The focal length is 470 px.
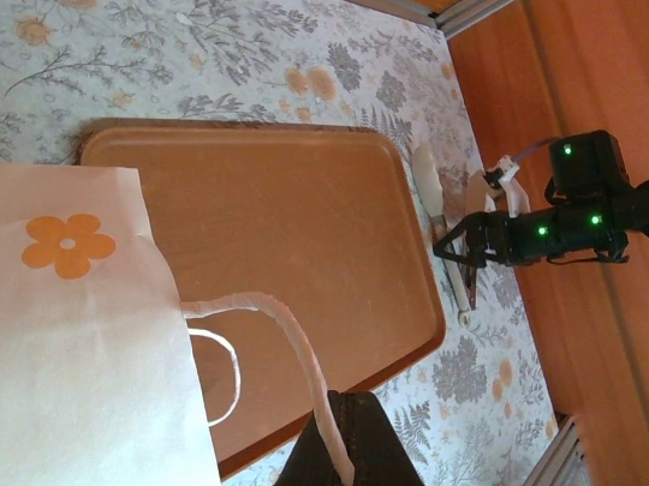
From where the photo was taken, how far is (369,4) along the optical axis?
0.651m

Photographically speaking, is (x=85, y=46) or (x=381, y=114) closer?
(x=85, y=46)

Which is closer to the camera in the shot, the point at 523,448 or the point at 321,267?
the point at 321,267

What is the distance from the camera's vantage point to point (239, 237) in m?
0.407

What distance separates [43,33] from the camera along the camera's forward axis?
0.336 metres

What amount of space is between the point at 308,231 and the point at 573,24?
0.564 metres

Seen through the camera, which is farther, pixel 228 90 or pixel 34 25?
pixel 228 90

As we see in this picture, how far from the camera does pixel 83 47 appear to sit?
1.159 feet

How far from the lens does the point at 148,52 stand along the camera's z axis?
0.391m

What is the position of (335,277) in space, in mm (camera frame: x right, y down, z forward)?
(12, 35, 476)

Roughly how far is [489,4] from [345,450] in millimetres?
861

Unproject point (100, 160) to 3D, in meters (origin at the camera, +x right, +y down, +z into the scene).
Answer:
(-0.160, -0.059, 0.339)

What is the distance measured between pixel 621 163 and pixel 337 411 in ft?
1.817

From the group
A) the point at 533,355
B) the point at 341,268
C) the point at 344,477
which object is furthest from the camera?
the point at 533,355

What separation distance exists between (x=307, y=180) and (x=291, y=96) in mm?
94

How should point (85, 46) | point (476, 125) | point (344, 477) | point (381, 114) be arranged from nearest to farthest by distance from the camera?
point (344, 477), point (85, 46), point (381, 114), point (476, 125)

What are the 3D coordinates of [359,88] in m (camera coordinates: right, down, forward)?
(0.044, -0.193, 0.586)

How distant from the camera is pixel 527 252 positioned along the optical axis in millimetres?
552

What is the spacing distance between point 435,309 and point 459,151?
0.925 ft

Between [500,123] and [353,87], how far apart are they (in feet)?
1.149

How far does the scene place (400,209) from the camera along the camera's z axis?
1.900 feet

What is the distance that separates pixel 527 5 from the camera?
0.746m

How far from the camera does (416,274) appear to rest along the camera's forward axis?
572 millimetres
